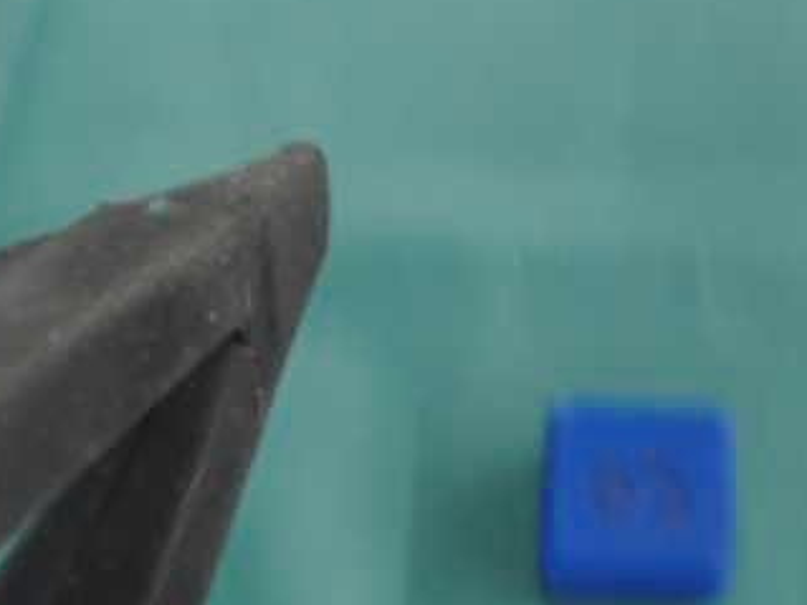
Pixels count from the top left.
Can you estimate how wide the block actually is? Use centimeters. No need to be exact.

4

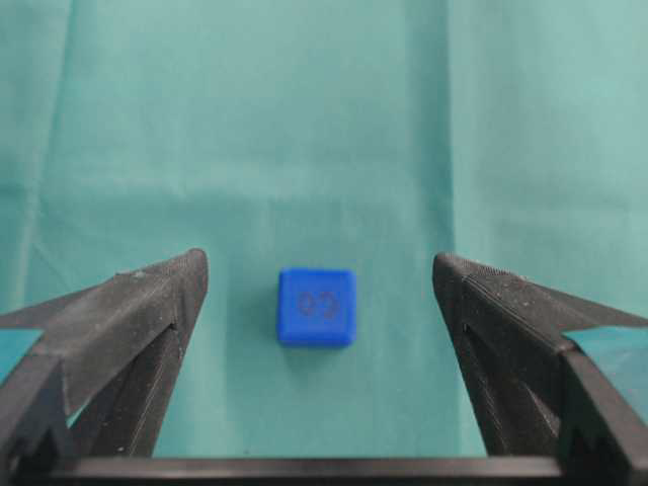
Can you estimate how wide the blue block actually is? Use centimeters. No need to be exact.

4

